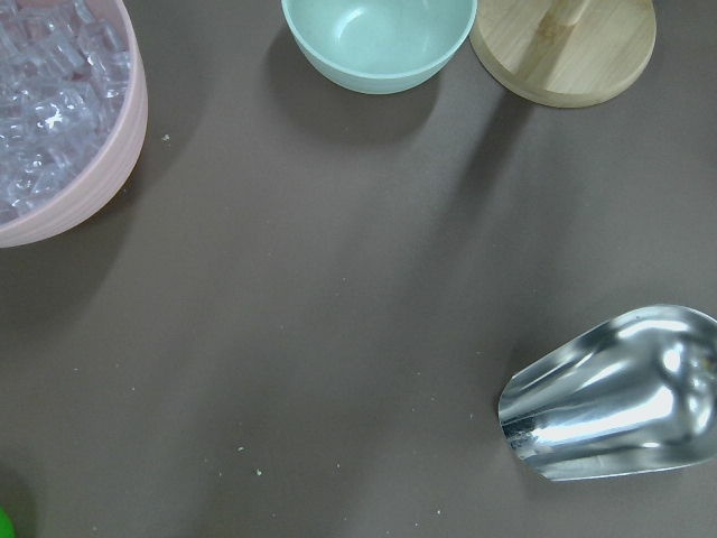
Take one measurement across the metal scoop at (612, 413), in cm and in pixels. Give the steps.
Actual size ≈ 9.5 cm
Endpoints: (601, 323), (620, 475)
Apparent size = sqrt((620 - 601)^2 + (475 - 323)^2) = 153 px
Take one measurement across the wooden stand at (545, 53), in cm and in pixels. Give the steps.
Actual size ≈ 13.7 cm
Endpoints: (476, 53), (651, 53)
Apparent size = 651 - 476 = 175 px
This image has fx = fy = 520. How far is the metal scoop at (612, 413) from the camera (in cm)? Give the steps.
Distance = focal length * actual size / apparent size = 520 * 9.5 / 153 = 32.3 cm
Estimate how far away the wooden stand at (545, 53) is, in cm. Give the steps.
Distance = focal length * actual size / apparent size = 520 * 13.7 / 175 = 40.7 cm
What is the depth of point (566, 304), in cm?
36.7
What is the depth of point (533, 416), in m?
0.34
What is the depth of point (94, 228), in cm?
37.0
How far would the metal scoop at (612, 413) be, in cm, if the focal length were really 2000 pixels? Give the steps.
Distance = focal length * actual size / apparent size = 2000 * 9.5 / 153 = 124.2 cm
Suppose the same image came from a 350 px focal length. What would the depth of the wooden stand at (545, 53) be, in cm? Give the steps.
Distance = focal length * actual size / apparent size = 350 * 13.7 / 175 = 27.4 cm
